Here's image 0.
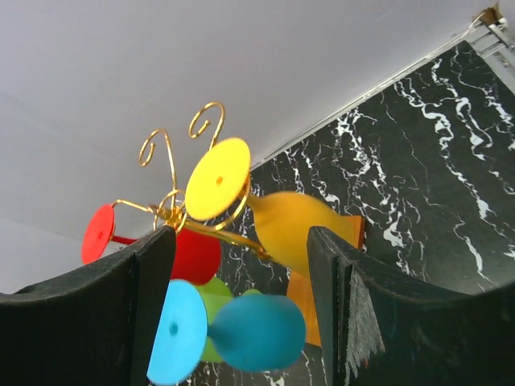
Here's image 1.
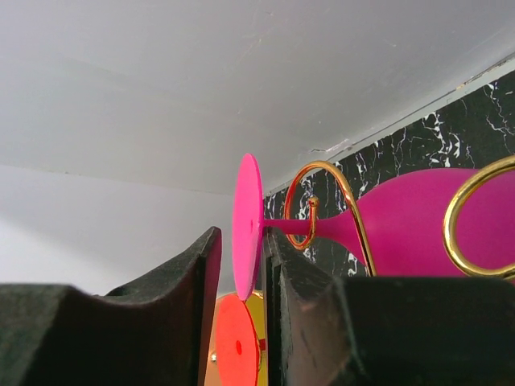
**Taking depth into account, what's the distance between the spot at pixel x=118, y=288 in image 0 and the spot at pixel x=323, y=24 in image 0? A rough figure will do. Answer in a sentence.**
Taking depth into account, the spot at pixel x=118, y=288 in image 0 and the spot at pixel x=323, y=24 in image 0 are 58 cm apart.

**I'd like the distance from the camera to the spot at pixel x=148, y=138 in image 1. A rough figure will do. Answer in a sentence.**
Relative to the camera, the spot at pixel x=148, y=138 in image 1 sits at a depth of 65 cm.

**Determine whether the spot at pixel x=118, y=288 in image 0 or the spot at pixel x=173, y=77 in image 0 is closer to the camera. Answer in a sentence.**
Comparing the spot at pixel x=118, y=288 in image 0 and the spot at pixel x=173, y=77 in image 0, the smaller distance from the camera belongs to the spot at pixel x=118, y=288 in image 0.

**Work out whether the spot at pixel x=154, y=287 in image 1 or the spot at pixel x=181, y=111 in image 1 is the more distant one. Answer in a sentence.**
Seen from the camera, of the spot at pixel x=154, y=287 in image 1 and the spot at pixel x=181, y=111 in image 1 the further one is the spot at pixel x=181, y=111 in image 1.

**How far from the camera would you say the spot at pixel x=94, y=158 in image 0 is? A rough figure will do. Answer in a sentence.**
From the lens, the spot at pixel x=94, y=158 in image 0 is about 75 cm away.

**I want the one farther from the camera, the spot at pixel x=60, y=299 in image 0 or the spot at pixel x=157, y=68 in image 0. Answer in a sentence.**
Of the spot at pixel x=60, y=299 in image 0 and the spot at pixel x=157, y=68 in image 0, the one farther from the camera is the spot at pixel x=157, y=68 in image 0.

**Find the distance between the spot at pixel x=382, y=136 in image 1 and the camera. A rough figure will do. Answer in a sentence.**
The distance between the lens and the spot at pixel x=382, y=136 in image 1 is 57 cm.

